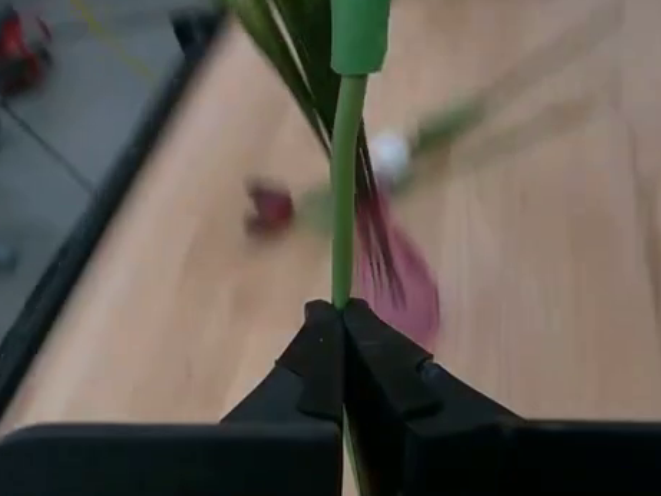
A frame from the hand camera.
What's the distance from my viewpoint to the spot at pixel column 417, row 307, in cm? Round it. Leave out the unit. 35
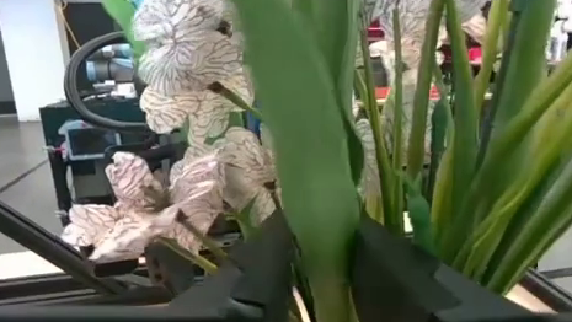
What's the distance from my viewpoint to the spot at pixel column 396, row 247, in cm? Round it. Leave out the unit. 8
